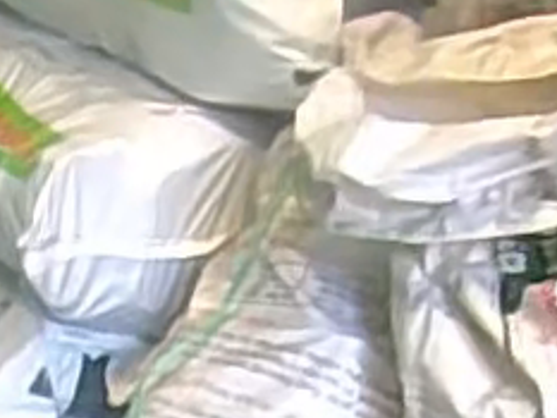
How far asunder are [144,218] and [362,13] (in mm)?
342

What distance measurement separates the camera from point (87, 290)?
1.661 meters

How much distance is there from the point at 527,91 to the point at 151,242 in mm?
513

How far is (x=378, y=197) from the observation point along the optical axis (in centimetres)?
125.5

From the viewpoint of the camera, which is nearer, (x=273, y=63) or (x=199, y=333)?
(x=199, y=333)

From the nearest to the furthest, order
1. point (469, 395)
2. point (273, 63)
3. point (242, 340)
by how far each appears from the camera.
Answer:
point (469, 395)
point (242, 340)
point (273, 63)

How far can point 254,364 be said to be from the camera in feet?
4.599

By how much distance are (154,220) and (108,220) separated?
0.063 meters

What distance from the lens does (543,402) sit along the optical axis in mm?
1133

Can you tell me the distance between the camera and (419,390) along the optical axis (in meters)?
1.243

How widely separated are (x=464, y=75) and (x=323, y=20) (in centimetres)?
28.3

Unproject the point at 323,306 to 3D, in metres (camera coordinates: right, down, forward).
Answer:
(0.043, 0.095, 1.404)

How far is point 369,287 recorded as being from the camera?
1.390 metres

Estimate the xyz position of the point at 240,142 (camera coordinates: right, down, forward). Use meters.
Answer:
(-0.045, -0.078, 1.694)

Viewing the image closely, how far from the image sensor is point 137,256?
5.519 ft

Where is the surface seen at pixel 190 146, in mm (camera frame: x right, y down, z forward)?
(-103, -72, 1676)

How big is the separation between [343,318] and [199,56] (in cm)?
45.5

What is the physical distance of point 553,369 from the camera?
1.131 m

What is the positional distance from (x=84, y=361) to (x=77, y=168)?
25.0 centimetres

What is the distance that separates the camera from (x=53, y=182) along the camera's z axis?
5.227 feet

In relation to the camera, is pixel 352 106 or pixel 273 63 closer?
pixel 352 106

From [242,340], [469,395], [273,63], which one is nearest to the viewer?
[469,395]
